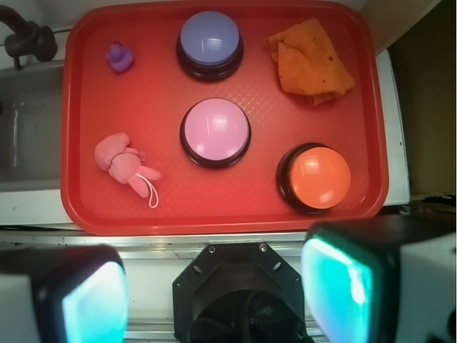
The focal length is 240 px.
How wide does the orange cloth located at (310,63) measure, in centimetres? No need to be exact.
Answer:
Looks like 7 cm.
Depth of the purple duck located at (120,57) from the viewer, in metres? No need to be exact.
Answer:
Approximately 0.28 m.
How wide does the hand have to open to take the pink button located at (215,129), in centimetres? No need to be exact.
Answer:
The pink button located at (215,129): about 8 cm.
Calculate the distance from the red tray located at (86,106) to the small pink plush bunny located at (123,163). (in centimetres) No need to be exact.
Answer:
I get 11 cm.
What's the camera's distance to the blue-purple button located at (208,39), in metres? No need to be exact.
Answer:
0.27 m.
